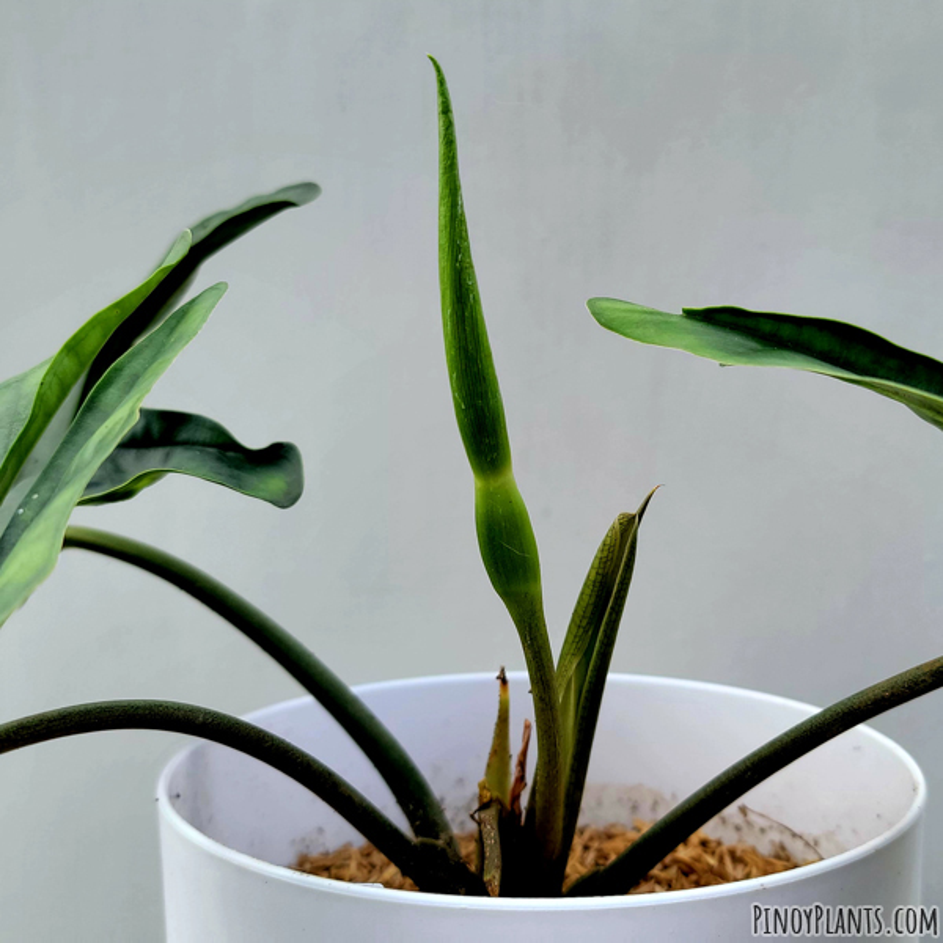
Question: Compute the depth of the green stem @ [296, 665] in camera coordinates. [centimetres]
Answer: Approximately 30.5 cm.

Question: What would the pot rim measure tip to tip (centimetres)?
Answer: 13.3 cm, roughly.

